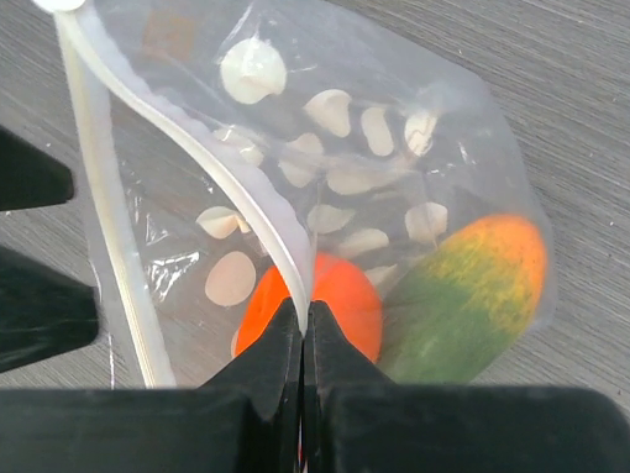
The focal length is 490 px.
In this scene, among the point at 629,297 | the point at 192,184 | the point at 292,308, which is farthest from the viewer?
the point at 192,184

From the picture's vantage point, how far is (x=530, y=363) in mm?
298

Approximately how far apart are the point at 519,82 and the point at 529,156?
5.3cm

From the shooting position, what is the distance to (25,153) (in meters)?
0.173

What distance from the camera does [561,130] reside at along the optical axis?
32.1cm

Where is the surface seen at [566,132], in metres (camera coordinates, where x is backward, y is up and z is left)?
(-0.320, 0.068, -0.165)

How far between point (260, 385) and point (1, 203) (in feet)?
0.477

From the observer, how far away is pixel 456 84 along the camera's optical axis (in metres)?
0.340

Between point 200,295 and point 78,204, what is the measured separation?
0.134 metres

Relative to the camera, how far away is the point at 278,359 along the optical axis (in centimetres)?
9.5

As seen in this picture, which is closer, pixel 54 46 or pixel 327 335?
pixel 327 335

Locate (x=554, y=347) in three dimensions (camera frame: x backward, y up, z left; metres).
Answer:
(-0.297, -0.069, -0.147)

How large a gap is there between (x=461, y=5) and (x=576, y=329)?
0.775ft

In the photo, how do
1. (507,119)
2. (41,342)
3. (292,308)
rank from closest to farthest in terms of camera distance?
(41,342), (292,308), (507,119)

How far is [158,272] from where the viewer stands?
339mm

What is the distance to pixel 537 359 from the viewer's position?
0.297 m

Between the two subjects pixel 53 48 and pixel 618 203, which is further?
pixel 53 48

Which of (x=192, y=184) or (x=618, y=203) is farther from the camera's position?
(x=192, y=184)

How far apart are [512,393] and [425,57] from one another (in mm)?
350

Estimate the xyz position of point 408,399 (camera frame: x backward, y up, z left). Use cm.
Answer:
(-3.4, -1.2, -0.7)

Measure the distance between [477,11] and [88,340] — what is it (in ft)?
1.129

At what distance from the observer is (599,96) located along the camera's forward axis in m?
0.320

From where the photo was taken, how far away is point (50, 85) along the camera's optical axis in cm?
41.0
